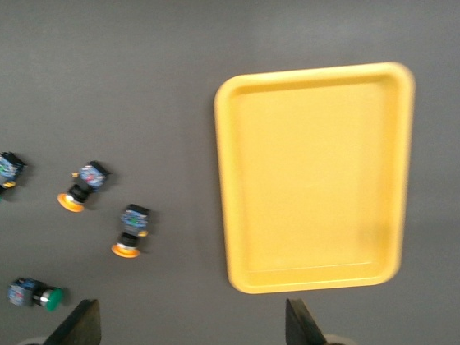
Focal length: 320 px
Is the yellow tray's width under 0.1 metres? no
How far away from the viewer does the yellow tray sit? around 0.469 metres
